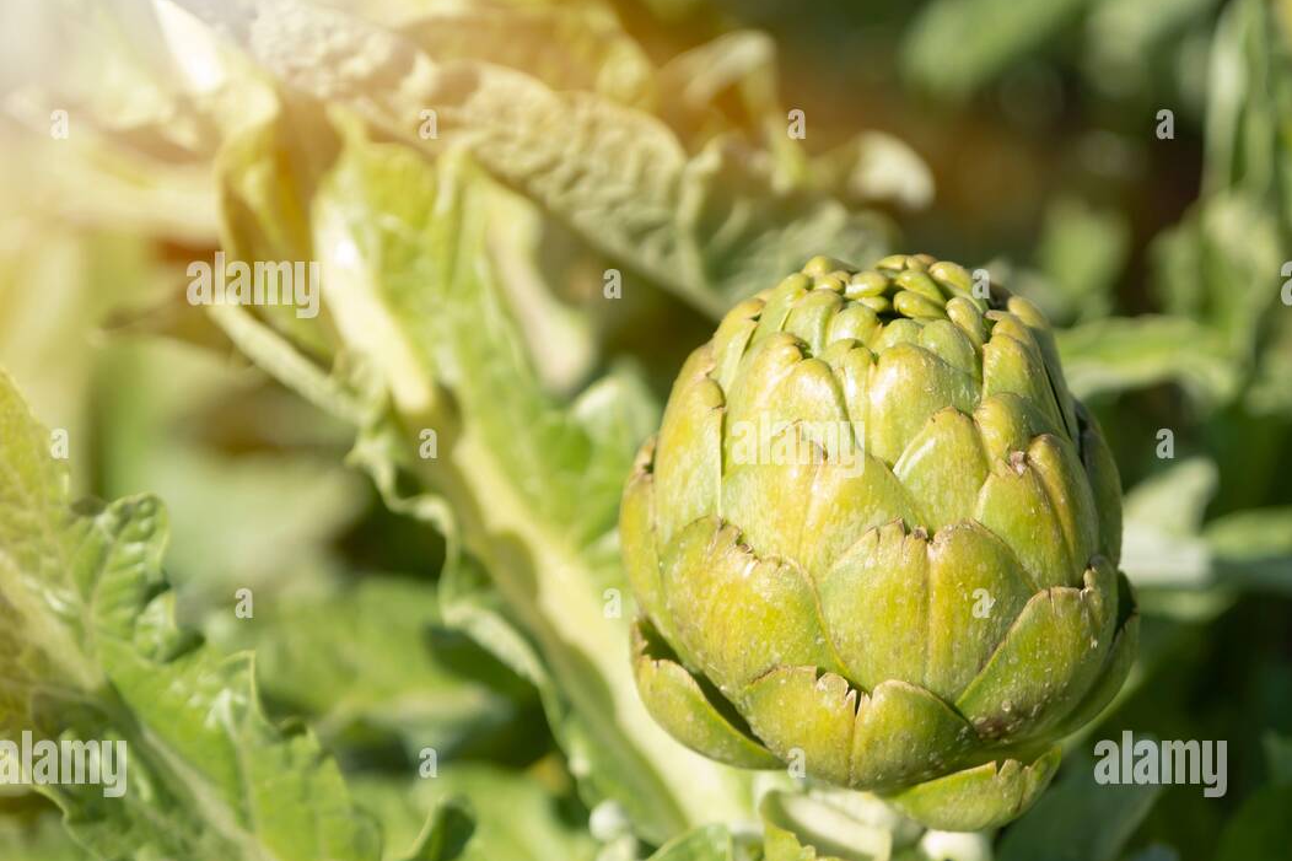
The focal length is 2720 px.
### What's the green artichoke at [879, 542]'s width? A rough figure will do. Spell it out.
ten centimetres

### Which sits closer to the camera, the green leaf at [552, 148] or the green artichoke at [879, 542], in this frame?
the green artichoke

